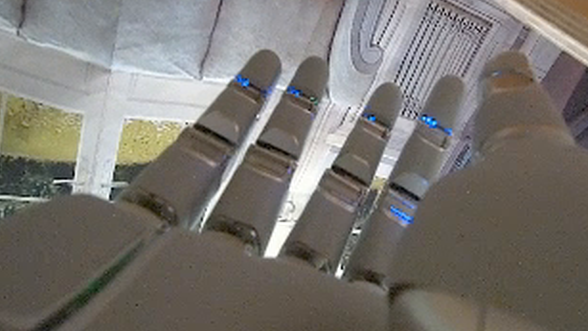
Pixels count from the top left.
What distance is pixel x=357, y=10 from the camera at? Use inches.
Roughly 23.4 inches from the viewpoint.

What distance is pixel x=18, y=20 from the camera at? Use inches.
Roughly 19.9 inches from the viewpoint.

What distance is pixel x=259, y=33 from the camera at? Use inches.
Roughly 22.6 inches from the viewpoint.

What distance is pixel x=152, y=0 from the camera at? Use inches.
Roughly 19.8 inches from the viewpoint.

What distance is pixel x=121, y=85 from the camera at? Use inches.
Roughly 21.5 inches from the viewpoint.

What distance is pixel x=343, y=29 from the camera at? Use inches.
Roughly 23.9 inches from the viewpoint.

